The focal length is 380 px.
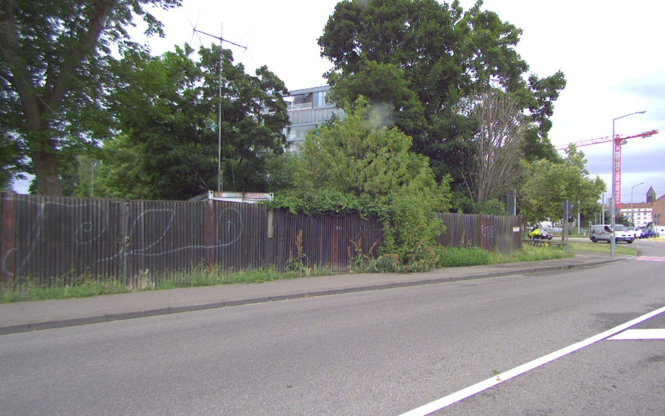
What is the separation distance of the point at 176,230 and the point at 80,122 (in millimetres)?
7496

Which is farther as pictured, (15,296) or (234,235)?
(234,235)

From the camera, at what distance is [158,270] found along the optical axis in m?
9.21

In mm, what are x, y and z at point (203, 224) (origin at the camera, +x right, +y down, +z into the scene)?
(-3287, 402, 9870)

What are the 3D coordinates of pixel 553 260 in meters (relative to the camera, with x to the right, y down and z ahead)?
(9.56, 2.16, 16.42)

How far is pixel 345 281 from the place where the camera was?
385 inches

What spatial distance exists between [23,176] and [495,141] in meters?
23.0

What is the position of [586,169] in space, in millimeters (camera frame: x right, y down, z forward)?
(22778, -3326, 34275)

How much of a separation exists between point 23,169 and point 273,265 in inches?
628

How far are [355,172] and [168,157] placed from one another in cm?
1563

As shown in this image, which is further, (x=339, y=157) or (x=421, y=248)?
(x=339, y=157)

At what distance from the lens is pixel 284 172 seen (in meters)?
31.2

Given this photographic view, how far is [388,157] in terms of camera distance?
16.2m

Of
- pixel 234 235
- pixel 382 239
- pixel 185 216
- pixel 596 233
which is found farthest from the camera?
pixel 596 233

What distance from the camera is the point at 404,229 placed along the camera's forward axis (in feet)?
45.5

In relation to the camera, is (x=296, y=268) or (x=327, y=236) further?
(x=327, y=236)

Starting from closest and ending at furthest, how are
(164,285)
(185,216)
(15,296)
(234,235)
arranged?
(15,296)
(164,285)
(185,216)
(234,235)

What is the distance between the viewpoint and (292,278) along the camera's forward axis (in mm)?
10246

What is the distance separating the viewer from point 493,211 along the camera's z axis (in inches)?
701

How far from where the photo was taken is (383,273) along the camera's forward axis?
1140cm

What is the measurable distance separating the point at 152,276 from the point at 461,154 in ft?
61.8

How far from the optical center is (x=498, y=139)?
749 inches

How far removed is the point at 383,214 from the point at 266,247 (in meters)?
4.47
